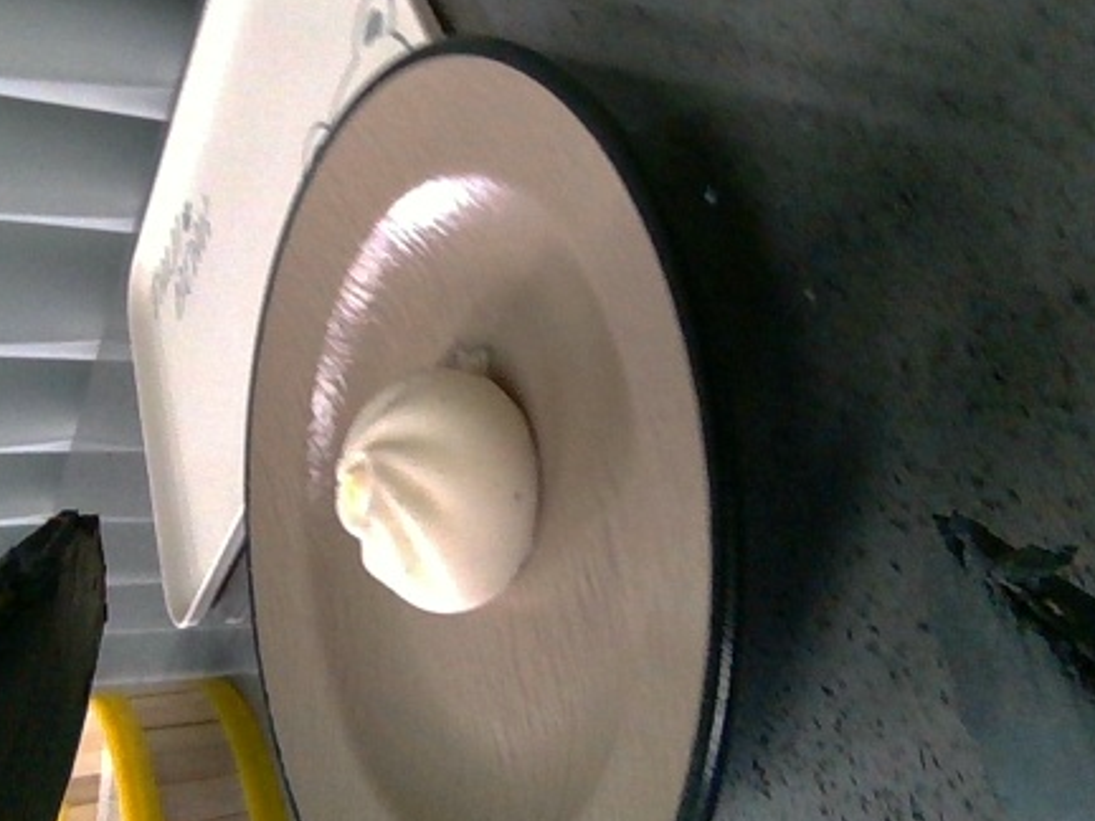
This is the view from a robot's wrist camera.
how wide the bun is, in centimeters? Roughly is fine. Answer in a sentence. The real-world width of the bun is close to 5 cm.
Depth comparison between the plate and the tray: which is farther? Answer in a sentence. Between the plate and the tray, the object deeper in the scene is the tray.
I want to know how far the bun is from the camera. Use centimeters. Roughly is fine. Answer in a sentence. The camera's distance to the bun comes out to 23 cm.
